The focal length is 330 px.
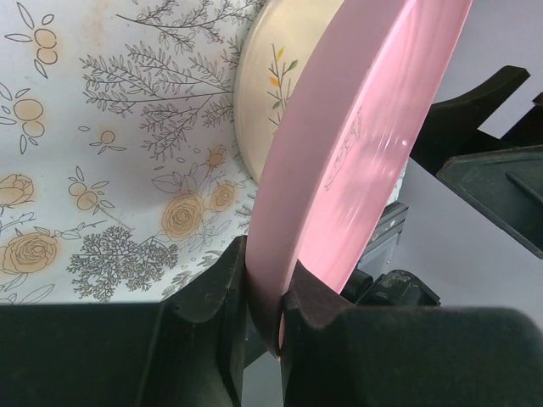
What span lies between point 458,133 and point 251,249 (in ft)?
0.780

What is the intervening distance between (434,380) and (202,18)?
0.246 metres

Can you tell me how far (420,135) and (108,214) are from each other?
0.239m

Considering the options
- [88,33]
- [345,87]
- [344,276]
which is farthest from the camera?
[344,276]

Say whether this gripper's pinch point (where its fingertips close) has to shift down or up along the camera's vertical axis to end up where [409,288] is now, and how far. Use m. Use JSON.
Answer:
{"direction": "down", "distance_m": 0.088}

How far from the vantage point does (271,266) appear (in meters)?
0.095

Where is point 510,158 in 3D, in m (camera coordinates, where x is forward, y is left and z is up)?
(0.171, -0.128, 0.025)

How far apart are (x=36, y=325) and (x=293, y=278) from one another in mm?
72

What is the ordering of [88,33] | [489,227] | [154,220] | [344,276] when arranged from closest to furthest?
[88,33] → [344,276] → [154,220] → [489,227]

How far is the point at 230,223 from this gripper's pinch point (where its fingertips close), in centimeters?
16.7

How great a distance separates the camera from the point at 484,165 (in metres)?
0.173

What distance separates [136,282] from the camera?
25.7cm

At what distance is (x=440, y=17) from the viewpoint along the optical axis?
0.559 feet

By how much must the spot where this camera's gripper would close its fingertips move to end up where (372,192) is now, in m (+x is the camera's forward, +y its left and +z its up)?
(0.092, -0.079, 0.028)

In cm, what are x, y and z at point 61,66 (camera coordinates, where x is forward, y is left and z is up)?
(17.3, 10.7, 7.4)

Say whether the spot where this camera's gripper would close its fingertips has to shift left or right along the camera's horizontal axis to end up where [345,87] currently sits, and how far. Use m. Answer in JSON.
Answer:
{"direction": "right", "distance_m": 0.020}

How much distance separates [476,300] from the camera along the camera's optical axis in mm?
651

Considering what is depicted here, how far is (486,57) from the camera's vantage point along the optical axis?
53.3 cm

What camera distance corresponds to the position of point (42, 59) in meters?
0.166

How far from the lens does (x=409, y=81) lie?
0.201 m

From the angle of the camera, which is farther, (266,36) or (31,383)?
(266,36)

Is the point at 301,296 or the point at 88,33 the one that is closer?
the point at 301,296

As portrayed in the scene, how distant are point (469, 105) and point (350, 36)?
0.733 ft

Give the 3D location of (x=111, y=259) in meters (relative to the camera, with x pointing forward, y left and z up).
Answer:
(0.235, 0.109, -0.038)

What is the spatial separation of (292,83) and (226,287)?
24.9cm

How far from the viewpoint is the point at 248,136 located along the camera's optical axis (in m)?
0.281
